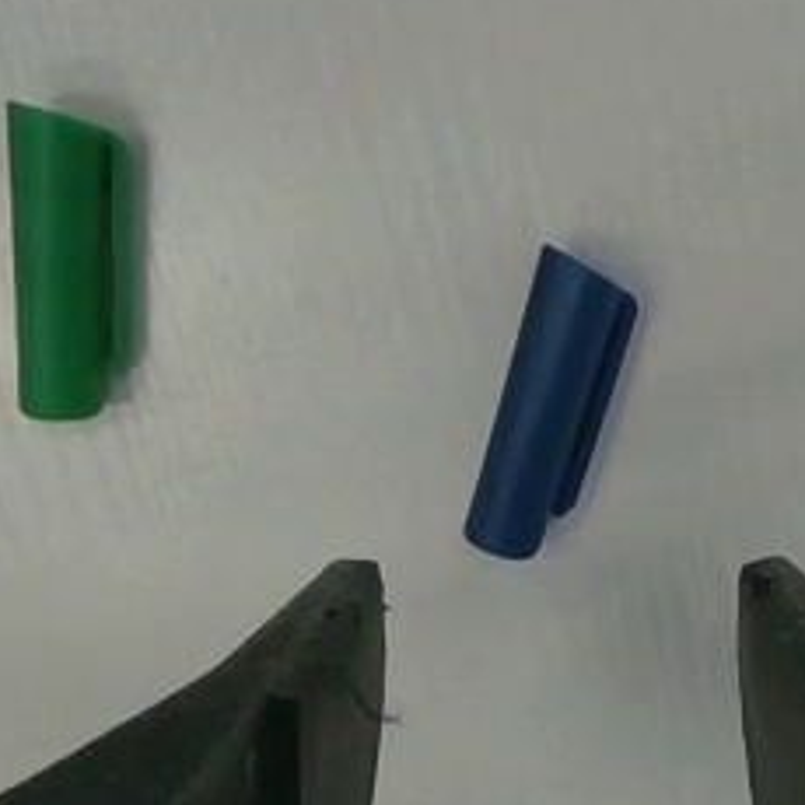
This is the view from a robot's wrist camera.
<question>If the aim is to nudge the green cap near <68, 162> so it ends up nearer the small blue pen cap near <572, 337>, should the gripper contact the green cap near <68, 162> on its left or right side from the camera's perspective?</question>
<answer>Left</answer>
<question>If I tell a helper to swap the green cap near <68, 162> with the small blue pen cap near <572, 337>, in which direction would they carry the small blue pen cap near <572, 337> across the image, right or left?</question>
<answer>Left</answer>
<question>Pulling a blind down over this picture from the top, which disappears first: the small blue pen cap near <572, 337> or the green cap near <68, 162>?</question>
<answer>The green cap</answer>
